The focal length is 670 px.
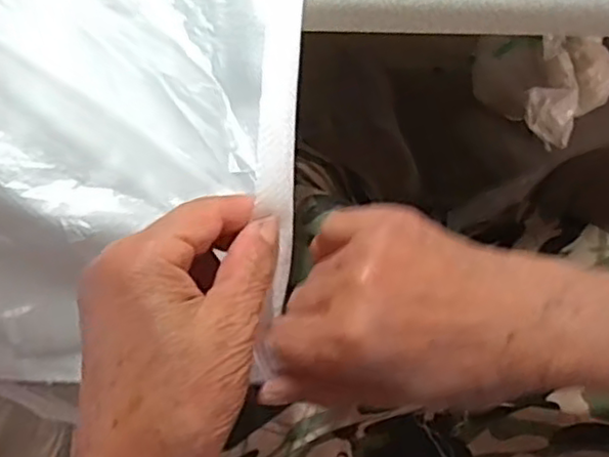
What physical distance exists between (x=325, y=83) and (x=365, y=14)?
1.519 feet

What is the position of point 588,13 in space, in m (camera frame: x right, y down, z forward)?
(0.145, -0.110, 0.320)

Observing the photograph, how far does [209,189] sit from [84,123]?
0.07m

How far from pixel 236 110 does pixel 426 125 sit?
62.3cm

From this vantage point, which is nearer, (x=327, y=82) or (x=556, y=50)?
(x=556, y=50)

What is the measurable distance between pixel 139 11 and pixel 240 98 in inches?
2.47

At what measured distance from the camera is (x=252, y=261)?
0.27 meters

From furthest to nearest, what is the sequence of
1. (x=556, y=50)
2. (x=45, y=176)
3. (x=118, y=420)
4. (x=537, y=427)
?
(x=556, y=50) → (x=537, y=427) → (x=45, y=176) → (x=118, y=420)

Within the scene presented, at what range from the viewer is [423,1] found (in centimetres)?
32.6

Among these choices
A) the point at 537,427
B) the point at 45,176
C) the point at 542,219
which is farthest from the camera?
the point at 542,219

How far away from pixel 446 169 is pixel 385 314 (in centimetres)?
67.6

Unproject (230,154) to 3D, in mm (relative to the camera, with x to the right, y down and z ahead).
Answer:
(-34, -36, 319)

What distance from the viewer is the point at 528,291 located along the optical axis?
27.5cm

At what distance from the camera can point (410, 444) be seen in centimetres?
35.7

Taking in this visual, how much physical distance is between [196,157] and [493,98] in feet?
1.12

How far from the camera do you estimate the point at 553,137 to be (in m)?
0.50

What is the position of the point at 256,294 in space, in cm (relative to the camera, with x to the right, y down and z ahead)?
(-1.7, 2.4, 26.9)

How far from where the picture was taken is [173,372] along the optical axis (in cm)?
23.7

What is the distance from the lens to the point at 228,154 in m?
0.32

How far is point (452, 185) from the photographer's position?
2.970 ft

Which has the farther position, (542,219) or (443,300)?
(542,219)

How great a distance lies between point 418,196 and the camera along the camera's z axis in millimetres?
860

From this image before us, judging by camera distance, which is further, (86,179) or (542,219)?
(542,219)
